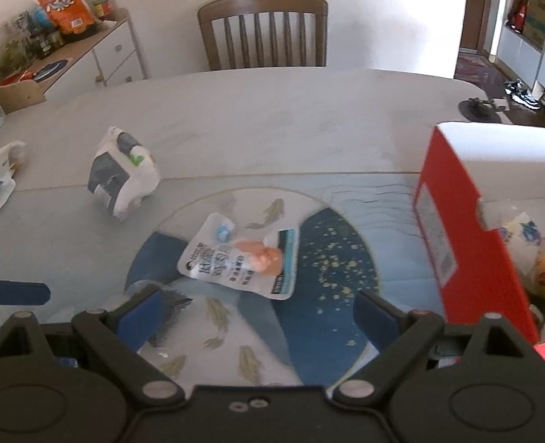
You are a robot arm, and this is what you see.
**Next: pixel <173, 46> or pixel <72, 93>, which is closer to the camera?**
pixel <72, 93>

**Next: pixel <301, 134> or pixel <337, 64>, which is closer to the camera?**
pixel <301, 134>

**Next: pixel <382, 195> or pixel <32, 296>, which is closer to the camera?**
pixel <32, 296>

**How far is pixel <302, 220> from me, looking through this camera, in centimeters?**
34.6

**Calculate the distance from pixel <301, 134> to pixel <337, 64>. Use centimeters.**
90.6

